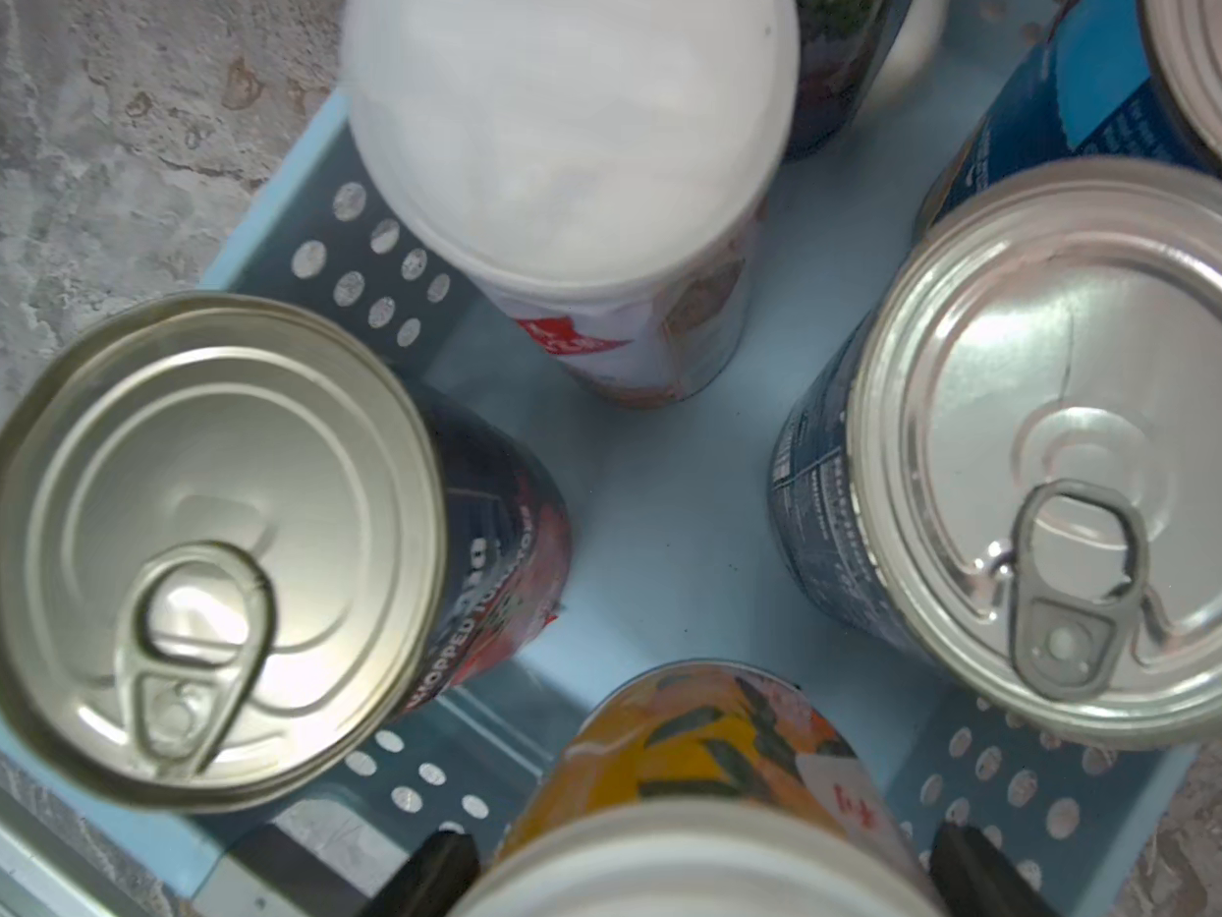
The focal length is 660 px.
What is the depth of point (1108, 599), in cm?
9.8
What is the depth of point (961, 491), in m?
0.099
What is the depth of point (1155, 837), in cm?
21.3
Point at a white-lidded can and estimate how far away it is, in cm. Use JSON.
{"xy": [572, 46], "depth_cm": 9.6}
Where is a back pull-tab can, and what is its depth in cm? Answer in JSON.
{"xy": [1070, 632], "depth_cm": 9.7}
